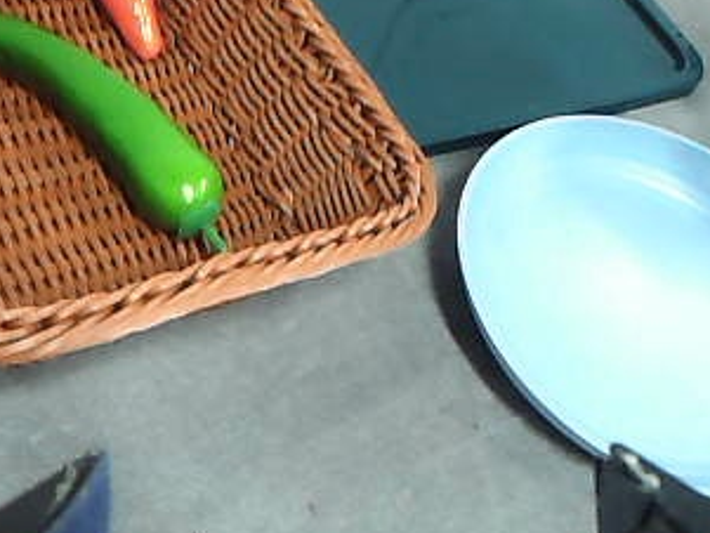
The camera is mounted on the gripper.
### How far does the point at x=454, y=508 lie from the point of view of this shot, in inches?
About 15.4 in.

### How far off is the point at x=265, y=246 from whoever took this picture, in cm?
About 35.5 cm.

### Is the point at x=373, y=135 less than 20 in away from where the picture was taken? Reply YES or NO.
YES.

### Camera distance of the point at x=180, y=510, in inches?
About 14.0 in.

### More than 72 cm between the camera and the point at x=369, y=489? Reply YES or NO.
NO.

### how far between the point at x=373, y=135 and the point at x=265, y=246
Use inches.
About 3.1 in.

